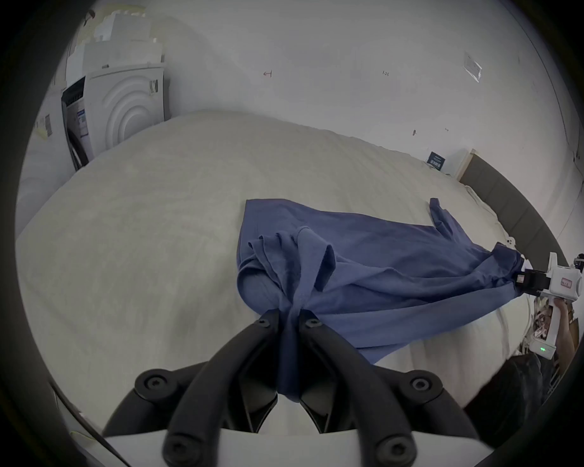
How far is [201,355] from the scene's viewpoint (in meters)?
0.125

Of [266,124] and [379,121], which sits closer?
[266,124]

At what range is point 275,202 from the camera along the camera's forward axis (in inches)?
10.76

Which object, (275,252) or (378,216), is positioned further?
(378,216)

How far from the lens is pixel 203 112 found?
75.7 centimetres

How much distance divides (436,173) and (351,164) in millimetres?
840

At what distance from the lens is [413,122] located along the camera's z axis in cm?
85.8

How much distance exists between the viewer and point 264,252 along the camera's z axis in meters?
0.184

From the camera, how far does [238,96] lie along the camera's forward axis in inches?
31.79

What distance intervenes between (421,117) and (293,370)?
1.411 meters

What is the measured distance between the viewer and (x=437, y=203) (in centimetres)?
41.1

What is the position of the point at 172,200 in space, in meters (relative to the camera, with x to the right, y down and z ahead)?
(-0.192, -0.053, 0.244)

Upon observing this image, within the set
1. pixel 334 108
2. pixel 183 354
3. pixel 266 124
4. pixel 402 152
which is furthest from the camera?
pixel 402 152

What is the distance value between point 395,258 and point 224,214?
260 mm

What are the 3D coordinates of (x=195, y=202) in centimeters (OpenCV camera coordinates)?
(-15.1, -4.9, 25.3)

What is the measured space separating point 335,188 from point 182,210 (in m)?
0.292

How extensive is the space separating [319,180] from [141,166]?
413mm

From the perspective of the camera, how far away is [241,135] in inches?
19.93

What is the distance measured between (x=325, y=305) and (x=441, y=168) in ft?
5.169

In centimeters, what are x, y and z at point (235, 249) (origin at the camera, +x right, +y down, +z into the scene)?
(-7.0, 2.0, 21.2)

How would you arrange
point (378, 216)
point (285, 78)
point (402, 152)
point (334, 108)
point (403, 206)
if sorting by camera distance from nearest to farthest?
point (378, 216)
point (403, 206)
point (285, 78)
point (334, 108)
point (402, 152)

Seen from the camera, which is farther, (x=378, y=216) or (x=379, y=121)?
(x=379, y=121)

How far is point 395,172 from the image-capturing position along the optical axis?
57.0cm
